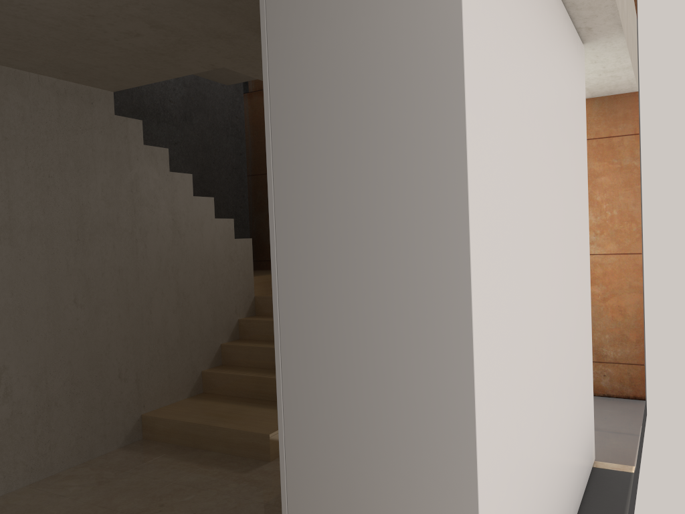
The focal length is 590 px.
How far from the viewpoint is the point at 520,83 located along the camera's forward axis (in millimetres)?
1971

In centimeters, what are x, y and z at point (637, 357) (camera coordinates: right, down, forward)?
(243, 83, 490)

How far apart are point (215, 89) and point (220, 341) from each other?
9.18ft

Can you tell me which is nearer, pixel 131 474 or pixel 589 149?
pixel 131 474

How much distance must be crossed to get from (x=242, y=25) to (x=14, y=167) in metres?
1.68

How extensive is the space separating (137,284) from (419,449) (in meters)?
3.28

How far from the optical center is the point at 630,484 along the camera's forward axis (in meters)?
3.25

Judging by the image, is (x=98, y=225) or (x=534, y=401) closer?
(x=534, y=401)

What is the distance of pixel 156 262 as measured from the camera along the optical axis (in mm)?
4496

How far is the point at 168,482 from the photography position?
3.53m

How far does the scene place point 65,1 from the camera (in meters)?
2.61

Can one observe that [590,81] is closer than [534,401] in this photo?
No

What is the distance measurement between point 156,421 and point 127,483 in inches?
29.5

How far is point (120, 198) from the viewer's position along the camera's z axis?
13.8 ft

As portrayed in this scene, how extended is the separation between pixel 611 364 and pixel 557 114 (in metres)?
3.12

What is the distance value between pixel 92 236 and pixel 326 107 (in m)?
2.90

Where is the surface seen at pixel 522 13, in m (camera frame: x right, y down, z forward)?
(0.62, -0.83, 2.03)

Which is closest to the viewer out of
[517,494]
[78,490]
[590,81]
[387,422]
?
[387,422]

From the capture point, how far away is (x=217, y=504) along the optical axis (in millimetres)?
3206

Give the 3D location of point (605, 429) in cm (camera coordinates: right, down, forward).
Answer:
(187, 123, 424)

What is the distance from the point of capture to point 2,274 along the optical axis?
3.46 meters

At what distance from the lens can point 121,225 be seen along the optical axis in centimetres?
421

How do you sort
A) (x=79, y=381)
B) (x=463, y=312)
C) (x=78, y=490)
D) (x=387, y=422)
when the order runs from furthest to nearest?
(x=79, y=381)
(x=78, y=490)
(x=387, y=422)
(x=463, y=312)
